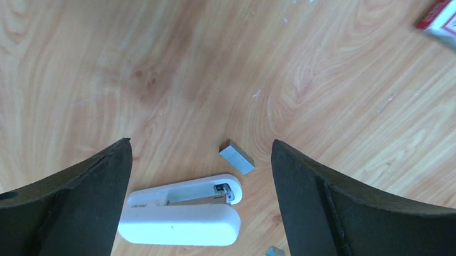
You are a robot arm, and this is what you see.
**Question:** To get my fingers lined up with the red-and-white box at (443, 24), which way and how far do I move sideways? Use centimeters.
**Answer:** right: 13.4

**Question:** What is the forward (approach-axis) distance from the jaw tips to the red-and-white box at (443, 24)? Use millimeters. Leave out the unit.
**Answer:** 51

